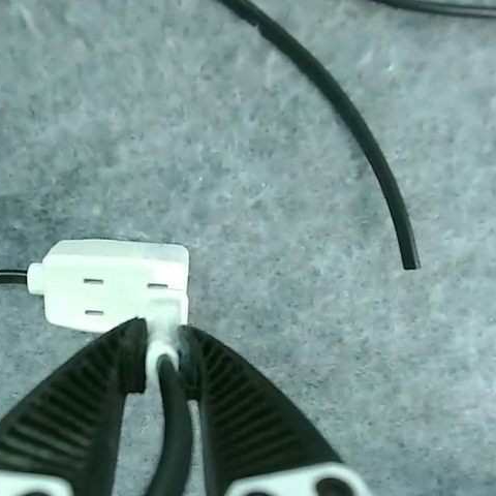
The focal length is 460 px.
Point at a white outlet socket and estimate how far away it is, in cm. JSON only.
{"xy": [117, 283], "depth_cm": 15.3}
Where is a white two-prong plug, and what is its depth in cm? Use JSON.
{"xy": [161, 328], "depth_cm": 13.2}
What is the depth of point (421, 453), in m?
0.198
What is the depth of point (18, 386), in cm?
19.3
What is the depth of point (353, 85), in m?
0.142
